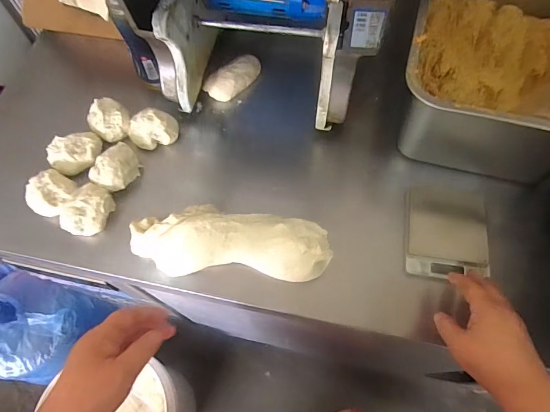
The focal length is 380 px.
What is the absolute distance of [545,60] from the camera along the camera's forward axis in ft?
1.891

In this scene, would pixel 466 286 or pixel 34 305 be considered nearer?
pixel 466 286

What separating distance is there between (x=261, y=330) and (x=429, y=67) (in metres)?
0.708

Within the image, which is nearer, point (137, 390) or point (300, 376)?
point (137, 390)

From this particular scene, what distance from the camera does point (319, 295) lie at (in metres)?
0.860

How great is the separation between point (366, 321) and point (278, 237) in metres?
0.454

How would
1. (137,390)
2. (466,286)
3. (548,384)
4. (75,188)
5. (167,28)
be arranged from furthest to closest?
1. (137,390)
2. (75,188)
3. (167,28)
4. (466,286)
5. (548,384)

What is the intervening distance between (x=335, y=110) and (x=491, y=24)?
310 mm

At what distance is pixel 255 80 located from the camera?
2.120 feet

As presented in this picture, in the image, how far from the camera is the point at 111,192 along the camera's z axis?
0.550 meters

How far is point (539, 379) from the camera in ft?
1.066

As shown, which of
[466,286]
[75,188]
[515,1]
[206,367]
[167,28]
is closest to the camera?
[466,286]

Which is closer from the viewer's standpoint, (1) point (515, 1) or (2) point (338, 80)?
(2) point (338, 80)

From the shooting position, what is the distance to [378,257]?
2.715 ft

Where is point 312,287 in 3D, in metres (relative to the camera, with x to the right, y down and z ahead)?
(0.086, 0.186, 0.860)

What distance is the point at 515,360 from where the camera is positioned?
13.27 inches

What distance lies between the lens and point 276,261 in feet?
1.568

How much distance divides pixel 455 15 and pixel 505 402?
0.567 m

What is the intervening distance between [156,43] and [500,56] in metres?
0.513

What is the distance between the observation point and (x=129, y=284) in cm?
68.3

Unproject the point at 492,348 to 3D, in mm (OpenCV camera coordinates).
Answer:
(201, 132, 351)

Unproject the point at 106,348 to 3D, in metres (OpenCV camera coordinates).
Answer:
(-0.148, 0.125, 0.329)

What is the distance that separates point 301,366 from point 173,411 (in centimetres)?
48.1
